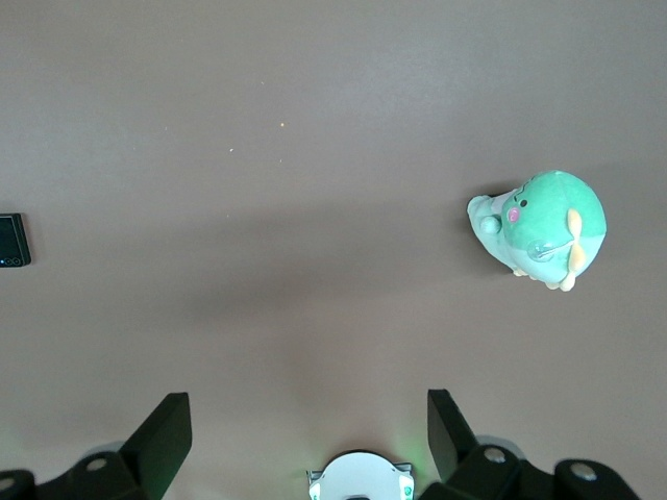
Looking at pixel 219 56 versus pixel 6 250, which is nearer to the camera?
pixel 219 56

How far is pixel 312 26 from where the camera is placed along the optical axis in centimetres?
53.2

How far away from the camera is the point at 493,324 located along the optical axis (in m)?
0.633

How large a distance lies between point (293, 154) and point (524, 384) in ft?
1.714

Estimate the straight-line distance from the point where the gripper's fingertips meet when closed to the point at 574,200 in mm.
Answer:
369

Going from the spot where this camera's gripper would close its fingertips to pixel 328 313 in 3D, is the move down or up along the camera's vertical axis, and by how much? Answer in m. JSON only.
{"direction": "down", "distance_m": 0.038}

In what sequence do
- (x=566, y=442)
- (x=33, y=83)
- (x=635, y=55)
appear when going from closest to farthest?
(x=635, y=55) < (x=33, y=83) < (x=566, y=442)

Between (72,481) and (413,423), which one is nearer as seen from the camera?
(72,481)

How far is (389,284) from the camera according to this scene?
2.047 feet

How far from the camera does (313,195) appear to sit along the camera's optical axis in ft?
1.946

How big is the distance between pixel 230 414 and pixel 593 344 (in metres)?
0.612

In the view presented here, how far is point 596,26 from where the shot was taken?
515 millimetres

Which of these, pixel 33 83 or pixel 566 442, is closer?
pixel 33 83

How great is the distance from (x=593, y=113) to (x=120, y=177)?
26.76 inches

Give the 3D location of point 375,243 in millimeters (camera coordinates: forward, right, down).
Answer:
(608, 59, -13)

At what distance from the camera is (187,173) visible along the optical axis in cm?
59.3

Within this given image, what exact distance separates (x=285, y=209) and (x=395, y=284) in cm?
20.4

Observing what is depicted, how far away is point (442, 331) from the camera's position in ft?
2.102

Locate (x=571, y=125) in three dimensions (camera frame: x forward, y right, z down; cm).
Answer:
(54.8, 32.3, -17.3)

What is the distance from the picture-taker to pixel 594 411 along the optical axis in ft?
2.185

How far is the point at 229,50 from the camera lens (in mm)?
545

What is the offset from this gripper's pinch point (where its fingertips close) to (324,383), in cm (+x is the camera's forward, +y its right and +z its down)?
(51.3, -0.8, 16.3)

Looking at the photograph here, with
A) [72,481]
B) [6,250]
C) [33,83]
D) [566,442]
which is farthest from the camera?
[566,442]

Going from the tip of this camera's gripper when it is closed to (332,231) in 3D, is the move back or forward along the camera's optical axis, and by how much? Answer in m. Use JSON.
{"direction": "forward", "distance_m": 0.442}

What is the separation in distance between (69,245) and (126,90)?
26.1 centimetres

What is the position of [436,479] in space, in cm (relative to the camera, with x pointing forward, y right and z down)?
(72.0, 18.0, 41.1)

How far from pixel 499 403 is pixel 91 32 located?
834 millimetres
